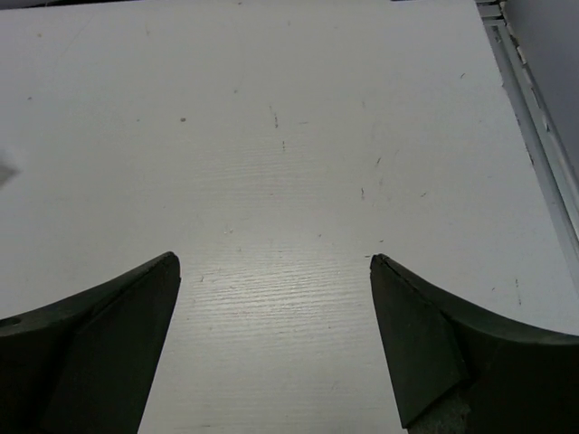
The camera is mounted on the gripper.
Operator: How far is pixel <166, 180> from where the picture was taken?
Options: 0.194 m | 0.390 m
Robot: 0.390 m
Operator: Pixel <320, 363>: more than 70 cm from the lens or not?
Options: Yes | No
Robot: No
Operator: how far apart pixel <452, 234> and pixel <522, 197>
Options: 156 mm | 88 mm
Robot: 88 mm
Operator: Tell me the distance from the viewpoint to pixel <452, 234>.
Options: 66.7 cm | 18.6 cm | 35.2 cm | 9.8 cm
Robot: 35.2 cm
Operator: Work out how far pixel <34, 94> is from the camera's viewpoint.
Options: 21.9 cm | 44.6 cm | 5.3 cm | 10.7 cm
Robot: 44.6 cm
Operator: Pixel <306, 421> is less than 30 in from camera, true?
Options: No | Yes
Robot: Yes
